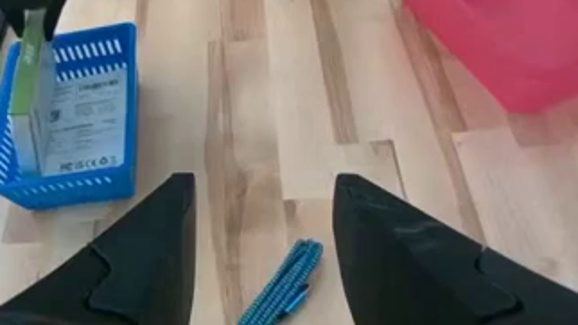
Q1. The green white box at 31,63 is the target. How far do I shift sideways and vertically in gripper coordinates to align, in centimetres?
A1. Shift 15 centimetres to the left and 7 centimetres down.

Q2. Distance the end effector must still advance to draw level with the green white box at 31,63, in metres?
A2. 0.32 metres forward.

